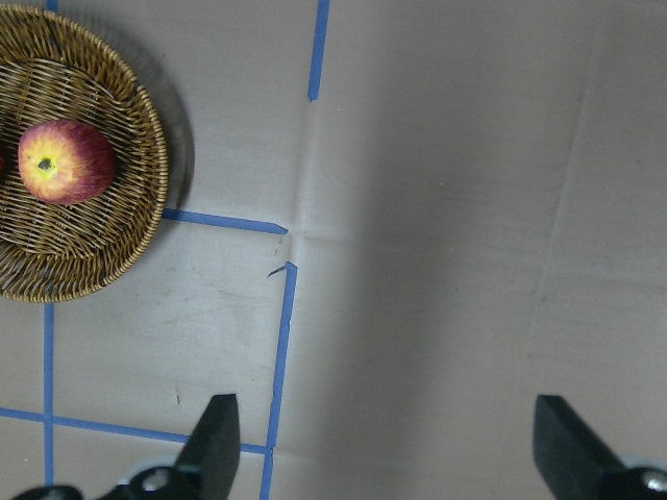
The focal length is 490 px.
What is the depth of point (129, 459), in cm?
53.6
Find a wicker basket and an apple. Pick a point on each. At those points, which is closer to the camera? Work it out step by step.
Wicker basket: at (60, 252), depth: about 46.5 cm
Apple: at (66, 156), depth: about 37.5 cm
Compare the depths: 37.5 < 46.5
Answer: apple
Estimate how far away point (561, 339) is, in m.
0.487
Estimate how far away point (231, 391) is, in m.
0.509
